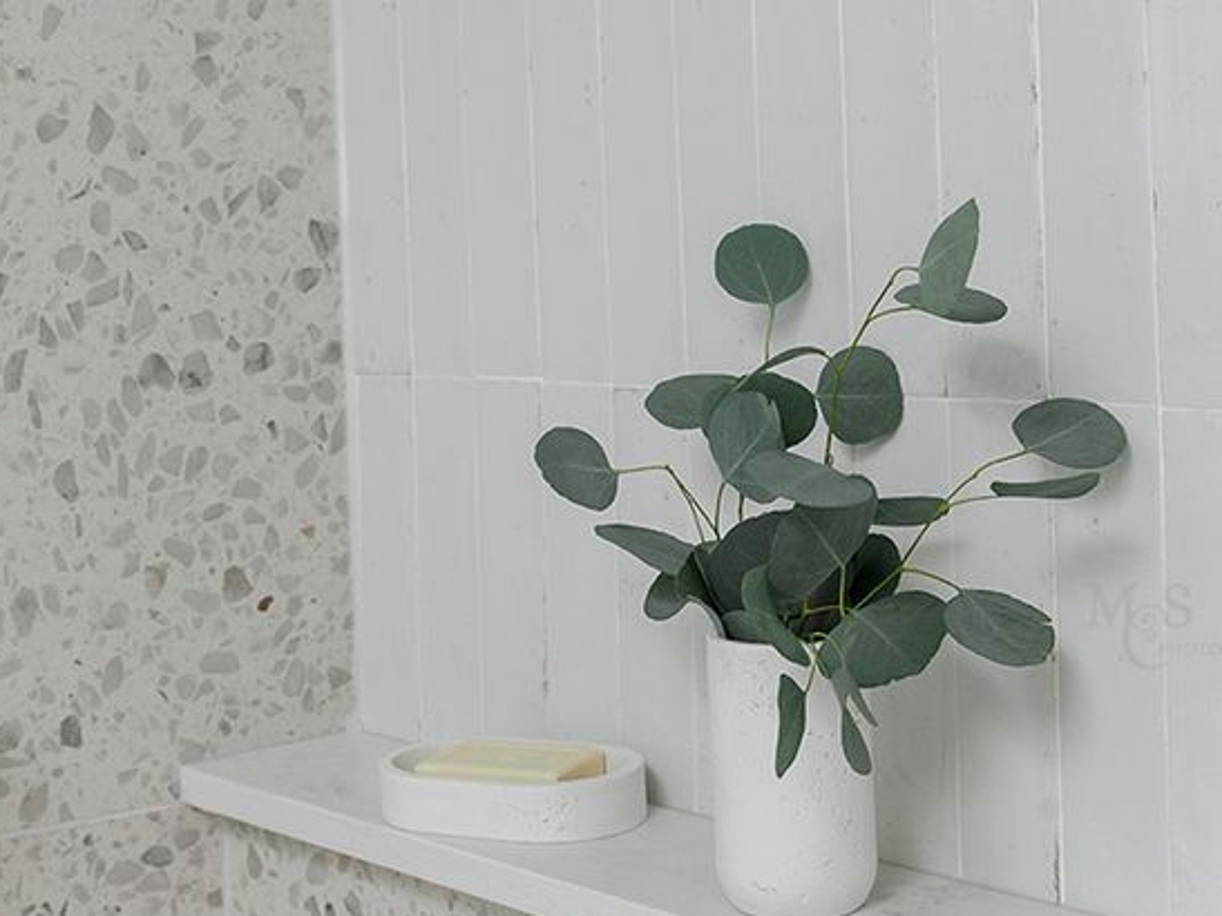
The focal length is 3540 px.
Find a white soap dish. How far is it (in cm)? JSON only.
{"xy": [514, 803], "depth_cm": 193.5}
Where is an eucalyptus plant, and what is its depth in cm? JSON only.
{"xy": [823, 506], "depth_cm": 167.0}
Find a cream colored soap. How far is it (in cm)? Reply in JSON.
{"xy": [510, 760], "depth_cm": 197.2}
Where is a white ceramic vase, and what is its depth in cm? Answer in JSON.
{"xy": [791, 812], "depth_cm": 173.9}
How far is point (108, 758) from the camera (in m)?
2.17
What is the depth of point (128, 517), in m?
2.17
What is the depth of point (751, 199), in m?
1.91
